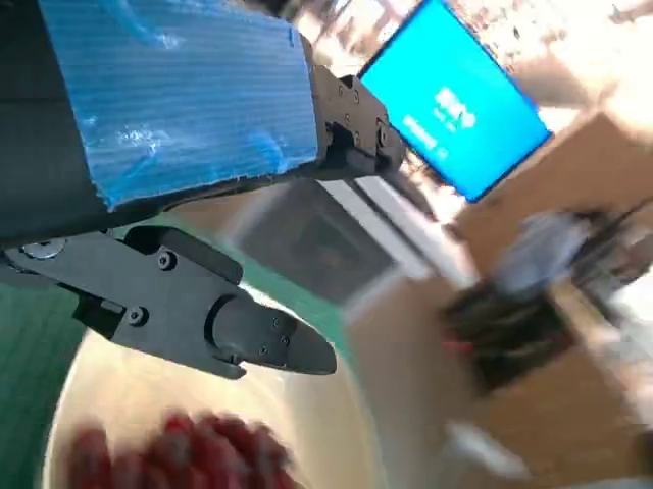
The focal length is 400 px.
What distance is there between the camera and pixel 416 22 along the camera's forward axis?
42.79 inches

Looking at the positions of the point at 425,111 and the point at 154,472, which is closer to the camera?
the point at 154,472

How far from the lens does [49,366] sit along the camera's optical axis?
0.24m

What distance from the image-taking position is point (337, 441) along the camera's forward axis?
326mm

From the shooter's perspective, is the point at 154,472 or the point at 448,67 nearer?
the point at 154,472

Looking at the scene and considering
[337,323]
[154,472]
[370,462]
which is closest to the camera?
[154,472]

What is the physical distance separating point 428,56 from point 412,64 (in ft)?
0.16

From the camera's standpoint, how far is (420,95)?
1.17 m

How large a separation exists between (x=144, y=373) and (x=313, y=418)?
14.8 centimetres

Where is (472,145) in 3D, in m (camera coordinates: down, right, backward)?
(-0.322, 0.466, -1.258)

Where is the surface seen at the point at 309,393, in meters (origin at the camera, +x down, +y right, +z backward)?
(0.132, -0.014, -0.358)

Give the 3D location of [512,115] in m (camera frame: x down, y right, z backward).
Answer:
(-0.404, 0.576, -1.220)

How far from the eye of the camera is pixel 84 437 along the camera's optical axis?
198 millimetres

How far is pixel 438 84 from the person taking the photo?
1.16m

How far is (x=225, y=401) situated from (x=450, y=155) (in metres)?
1.15

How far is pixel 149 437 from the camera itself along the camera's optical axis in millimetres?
249

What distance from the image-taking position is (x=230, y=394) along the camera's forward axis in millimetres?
321

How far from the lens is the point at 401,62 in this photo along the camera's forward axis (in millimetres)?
1127

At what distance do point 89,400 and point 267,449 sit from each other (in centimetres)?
10.7

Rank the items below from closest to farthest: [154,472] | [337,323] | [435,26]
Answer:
1. [154,472]
2. [337,323]
3. [435,26]

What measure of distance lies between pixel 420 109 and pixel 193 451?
116.2cm

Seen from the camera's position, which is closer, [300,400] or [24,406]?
[24,406]

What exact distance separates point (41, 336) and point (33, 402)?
42 millimetres
